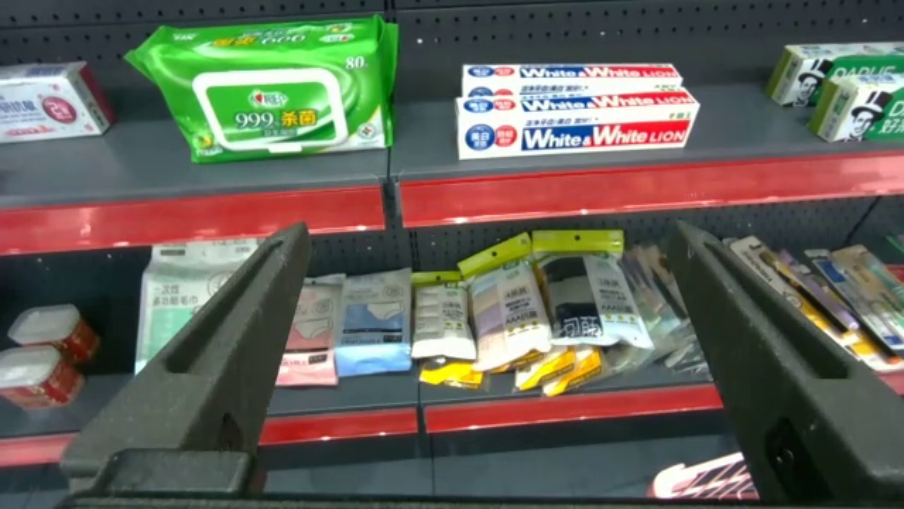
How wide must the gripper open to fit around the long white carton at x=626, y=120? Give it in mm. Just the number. 44
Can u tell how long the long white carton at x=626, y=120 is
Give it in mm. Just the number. 200
